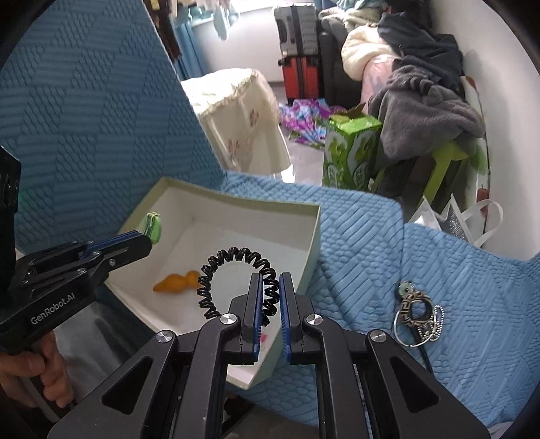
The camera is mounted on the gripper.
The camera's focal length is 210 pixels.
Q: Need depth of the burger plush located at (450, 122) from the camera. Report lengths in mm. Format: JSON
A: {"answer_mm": null}
Q: Find a quilted blue cover. Give the pixel, then the depth in mm. Format: JSON
A: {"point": [371, 236], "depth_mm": 284}
